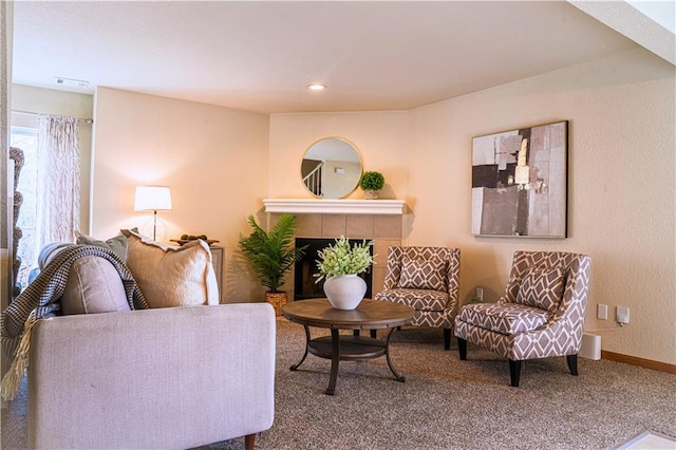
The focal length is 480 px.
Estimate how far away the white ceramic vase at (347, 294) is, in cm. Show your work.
Edges: (323, 289), (366, 289)
Actual span ~ 27.7 cm
Apparent span = 366 - 323 = 43 px
Depth = focal length * actual span / apparent span = 480 * 27.7 / 43 = 309.2 cm
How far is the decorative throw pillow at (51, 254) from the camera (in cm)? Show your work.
Edges: (39, 269), (72, 243)
Actual span ~ 25.4 cm
Apparent span = sqrt((72 - 39)**2 + (269 - 243)**2) = 42 px
Depth = focal length * actual span / apparent span = 480 * 25.4 / 42 = 290.3 cm
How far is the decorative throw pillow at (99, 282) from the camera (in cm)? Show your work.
Edges: (60, 304), (129, 304)
Actual span ~ 25.6 cm
Apparent span = 129 - 60 = 69 px
Depth = focal length * actual span / apparent span = 480 * 25.6 / 69 = 178.1 cm
